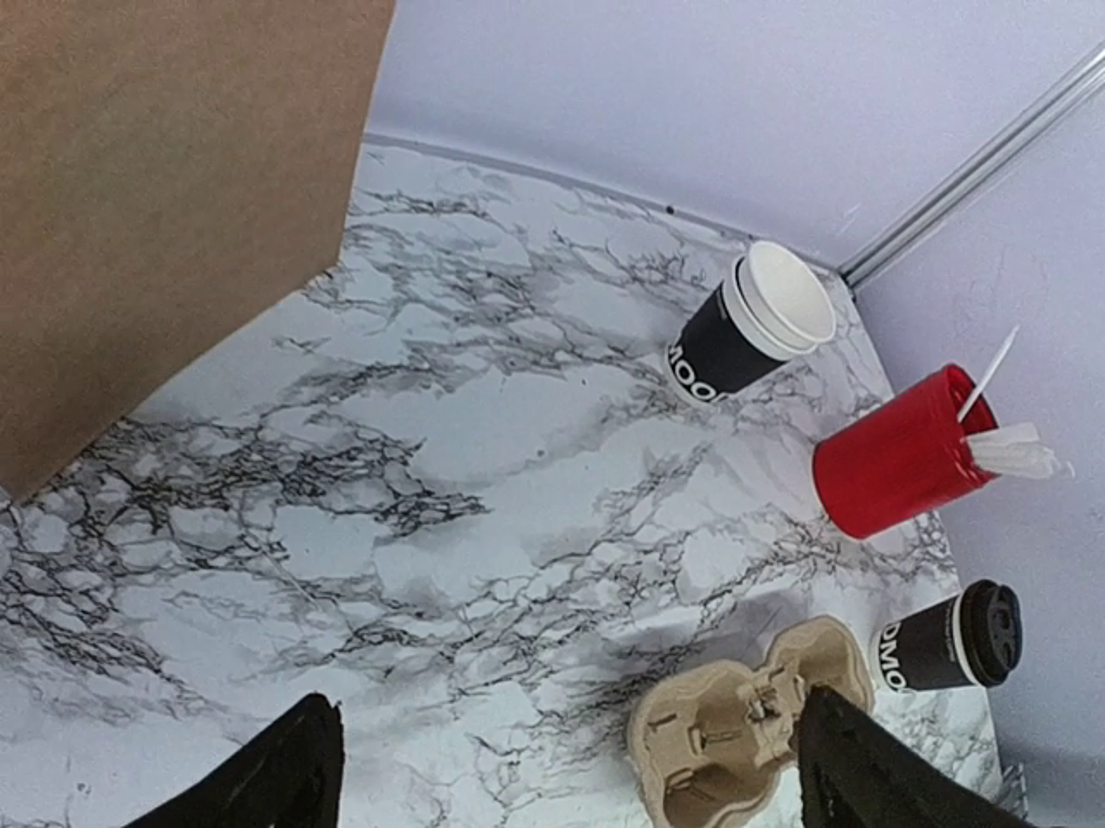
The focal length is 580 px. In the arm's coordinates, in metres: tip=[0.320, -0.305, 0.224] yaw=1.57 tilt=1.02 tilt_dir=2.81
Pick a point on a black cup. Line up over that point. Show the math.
Black cup: at (960, 642)
Going straight down, the gripper lands at: (373, 717)
Gap right in the picture ~ 0.395 m
Gap up in the picture ~ 0.026 m
Picture right, in the arm's axes = (cos(yaw), sin(yaw)) = (cos(1.57), sin(1.57)) = (0.001, 1.000)
Picture up, in the arm's axes = (-sin(yaw), cos(yaw)) = (-1.000, 0.001)
Move = gap right * picture right + gap up * picture up = 0.395 * (0.001, 1.000) + 0.026 * (-1.000, 0.001) = (-0.026, 0.395) m
Target = tip + move = (0.320, -0.305) + (-0.026, 0.395) = (0.294, 0.090) m
Distance to move = sqrt((-0.026)**2 + 0.395**2) = 0.396 m
Lined up before moving (within 0.02 m)? 0.396 >= 0.02, so no
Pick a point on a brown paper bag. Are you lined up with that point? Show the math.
Brown paper bag: at (182, 133)
Going straight down, the gripper lands at: (373, 717)
Gap right in the picture ~ -0.139 m
Gap up in the picture ~ 0.192 m
Picture right, in the arm's axes = (cos(yaw), sin(yaw)) = (cos(1.57), sin(1.57)) = (0.001, 1.000)
Picture up, in the arm's axes = (-sin(yaw), cos(yaw)) = (-1.000, 0.001)
Move = gap right * picture right + gap up * picture up = -0.139 * (0.001, 1.000) + 0.192 * (-1.000, 0.001) = (-0.192, -0.139) m
Target = tip + move = (0.320, -0.305) + (-0.192, -0.139) = (0.128, -0.444) m
Distance to move = sqrt((-0.192)**2 + (-0.139)**2) = 0.237 m
Lined up (within 0.02 m)? 0.237 >= 0.02, so no
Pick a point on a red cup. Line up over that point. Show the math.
Red cup: at (900, 464)
Going straight down, the gripper lands at: (373, 717)
Gap right in the picture ~ 0.372 m
Gap up in the picture ~ 0.177 m
Picture right, in the arm's axes = (cos(yaw), sin(yaw)) = (cos(1.57), sin(1.57)) = (0.001, 1.000)
Picture up, in the arm's axes = (-sin(yaw), cos(yaw)) = (-1.000, 0.001)
Move = gap right * picture right + gap up * picture up = 0.372 * (0.001, 1.000) + 0.177 * (-1.000, 0.001) = (-0.177, 0.372) m
Target = tip + move = (0.320, -0.305) + (-0.177, 0.372) = (0.143, 0.067) m
Distance to move = sqrt((-0.177)**2 + 0.372**2) = 0.412 m
Lined up before moving (within 0.02 m)? 0.412 >= 0.02, so no
